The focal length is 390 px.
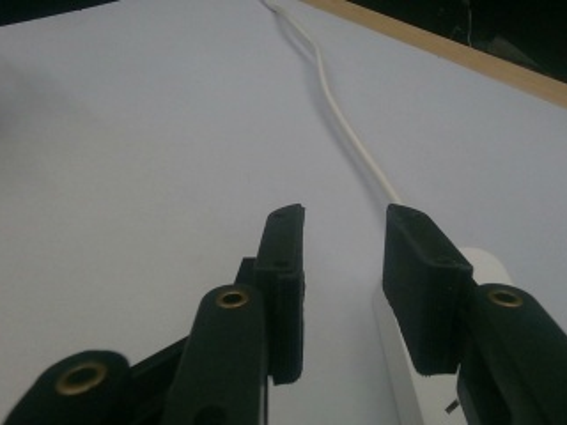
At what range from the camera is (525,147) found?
31.4 cm

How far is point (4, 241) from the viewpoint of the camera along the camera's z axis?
254 millimetres

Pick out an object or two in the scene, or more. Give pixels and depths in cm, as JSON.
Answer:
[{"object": "power strip", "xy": [488, 266], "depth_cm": 19.8}]

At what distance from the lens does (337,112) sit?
1.064 feet

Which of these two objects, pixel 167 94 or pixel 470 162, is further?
pixel 167 94

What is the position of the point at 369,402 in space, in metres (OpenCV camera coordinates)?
(0.042, 0.092, 0.183)

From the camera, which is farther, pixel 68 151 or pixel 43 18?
pixel 43 18

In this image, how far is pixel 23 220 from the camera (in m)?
0.267

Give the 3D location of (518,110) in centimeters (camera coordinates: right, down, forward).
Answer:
(22.2, -9.6, 35.2)

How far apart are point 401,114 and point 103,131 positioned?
0.862 feet

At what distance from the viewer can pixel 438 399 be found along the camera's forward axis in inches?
6.01

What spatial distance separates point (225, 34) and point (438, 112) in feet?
0.902

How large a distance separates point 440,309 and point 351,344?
0.139 m

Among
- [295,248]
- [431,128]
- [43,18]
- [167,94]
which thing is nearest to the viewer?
[295,248]

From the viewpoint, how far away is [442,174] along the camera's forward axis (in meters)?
0.293

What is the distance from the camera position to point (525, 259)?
0.238 m

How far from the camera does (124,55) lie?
0.432m

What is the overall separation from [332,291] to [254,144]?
0.495ft
